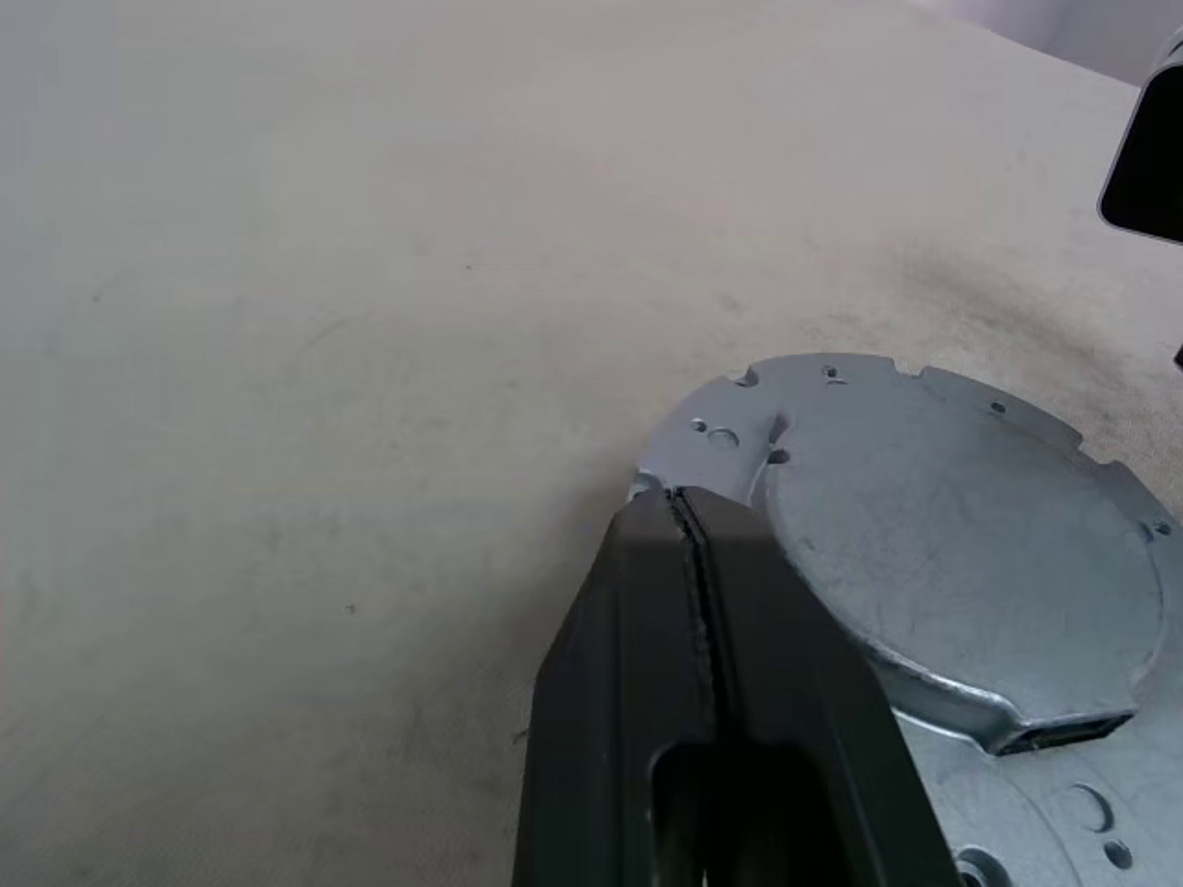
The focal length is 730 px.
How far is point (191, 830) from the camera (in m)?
0.10
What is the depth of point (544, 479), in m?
0.15
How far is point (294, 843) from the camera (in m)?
0.10
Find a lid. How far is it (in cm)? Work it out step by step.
Position in the image: (962, 538)
Edges: (743, 373), (1137, 691)
Apparent span = sqrt((1137 - 743)^2 + (691 - 373)^2) = 506 px
Actual span ≈ 7.1 cm
Distance from the camera = focal length * actual span / apparent span = 730 * 7.1 / 506 = 10.2 cm
